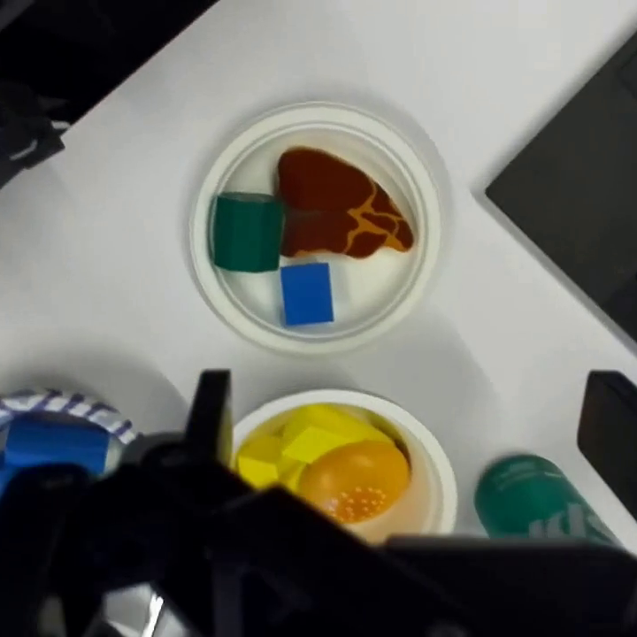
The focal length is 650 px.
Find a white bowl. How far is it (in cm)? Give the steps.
Position in the image: (378, 281)
Opposite edges: (285, 351), (347, 106)
Size in the image = √((347 - 285)² + (351 - 106)²) = 253 px
Physical size ≈ 15.6 cm
Depth = focal length · physical size / size in the image = 650 · 15.6 / 253 = 40.1 cm
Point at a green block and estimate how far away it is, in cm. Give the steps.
Position in the image: (248, 224)
Opposite edges: (244, 271), (250, 193)
Size in the image = √((250 - 244)² + (271 - 193)²) = 78 px
Physical size ≈ 4.6 cm
Depth = focal length · physical size / size in the image = 650 · 4.6 / 78 = 38.3 cm
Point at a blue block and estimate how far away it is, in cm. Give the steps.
Position in the image: (307, 290)
Opposite edges: (304, 264), (309, 322)
Size in the image = √((309 - 304)² + (322 - 264)²) = 58 px
Physical size ≈ 3.7 cm
Depth = focal length · physical size / size in the image = 650 · 3.7 / 58 = 41.5 cm
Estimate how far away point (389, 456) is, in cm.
40.2
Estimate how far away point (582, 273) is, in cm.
42.1
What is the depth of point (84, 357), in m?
0.425
